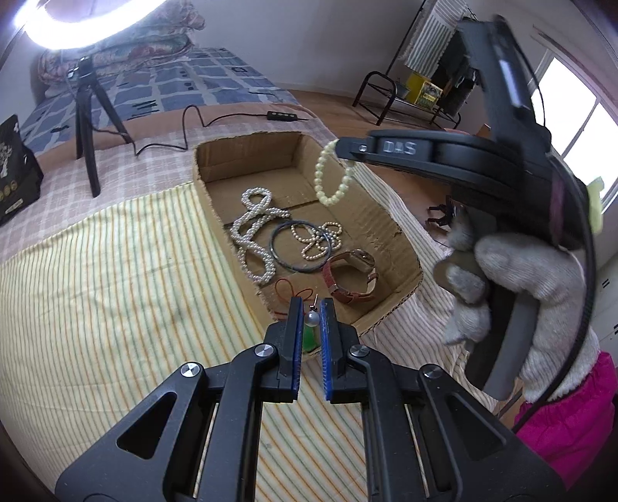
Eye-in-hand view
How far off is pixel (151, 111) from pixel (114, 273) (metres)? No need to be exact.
Roughly 0.43 m.
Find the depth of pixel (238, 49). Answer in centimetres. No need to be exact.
Roughly 109 cm.
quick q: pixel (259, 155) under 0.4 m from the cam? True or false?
True.
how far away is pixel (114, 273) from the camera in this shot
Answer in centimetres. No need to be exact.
Roughly 18 cm.
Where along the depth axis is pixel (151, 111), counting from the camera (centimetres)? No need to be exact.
Roughly 40 cm.
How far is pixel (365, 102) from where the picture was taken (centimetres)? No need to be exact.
Roughly 187 cm.
